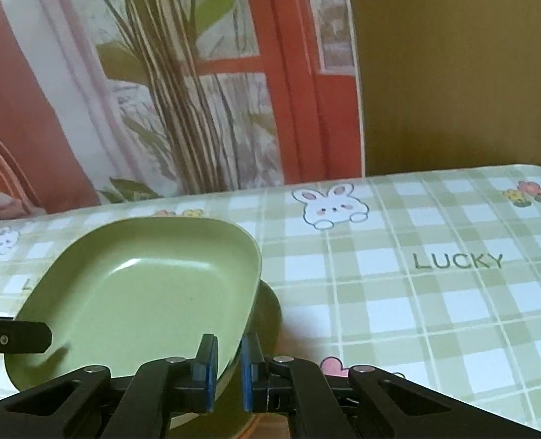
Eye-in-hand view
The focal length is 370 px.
From this vantage point, how far off is point (152, 26)? -> ~37.9cm.
From the camera, how far is point (228, 234)? -> ~20.5cm.
Depth reading at point (354, 306)? -> ~28.1cm.
Check if point (488, 326) is closer to camera than point (73, 118). Write 1 for yes and 0 for no. -> 1
Tell me the distance from the camera to point (342, 58). -> ~41.6cm.
Point (229, 39) — depth? -> ~39.9cm.
What is the direct line distance between point (488, 326) and point (152, 26)? -> ~45.2cm.
